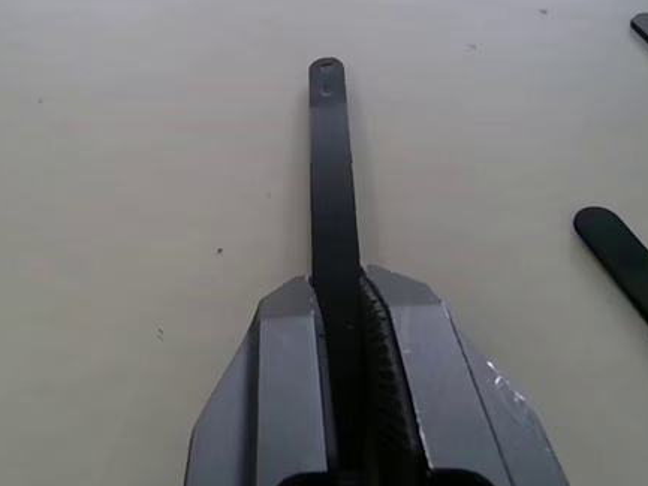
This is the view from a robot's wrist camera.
[request] depth of point column 455, row 202
(Unit: centimetres) Roughly is fine. Digits only.
[reply] 11
[request] Which is nearer to the camera, would you say: point column 36, row 483 or point column 478, row 231?
[reply] point column 36, row 483
[request] Depth-wise, point column 115, row 374 or point column 171, row 162: which comes first?
[reply] point column 115, row 374
[request] how far apart point column 478, row 231 and point column 36, row 483
(Unit: centimetres) Roughly is fine. Digits only.
[reply] 8
[request] Estimate the camera's range to point column 615, row 331. (Unit: centimetres) Roughly is fine. Digits only.
[reply] 10
[request] distance camera point column 56, row 352
(Unit: centimetres) Roughly is fine. Digits only.
[reply] 9
[request] Give an estimate of the distance between point column 615, row 331 and point column 115, row 374. (Unit: centimetres) Roughly is fine. Digits only.
[reply] 8
